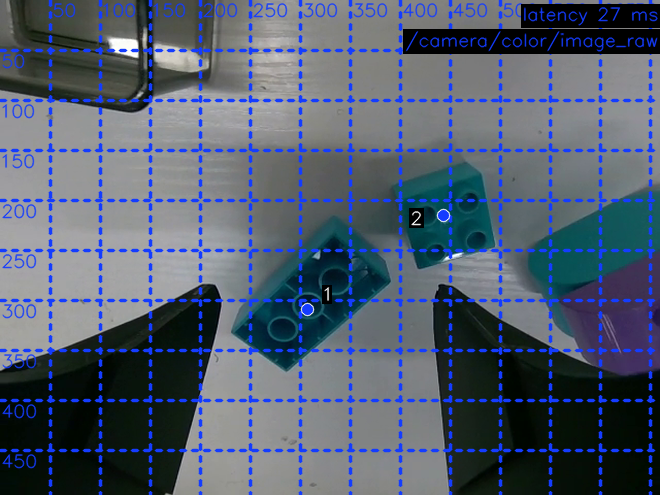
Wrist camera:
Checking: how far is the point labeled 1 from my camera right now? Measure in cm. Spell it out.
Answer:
Seventeen centimetres.
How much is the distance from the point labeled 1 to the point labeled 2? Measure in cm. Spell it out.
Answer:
Seven centimetres.
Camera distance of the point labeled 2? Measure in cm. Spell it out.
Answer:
Fifteen centimetres.
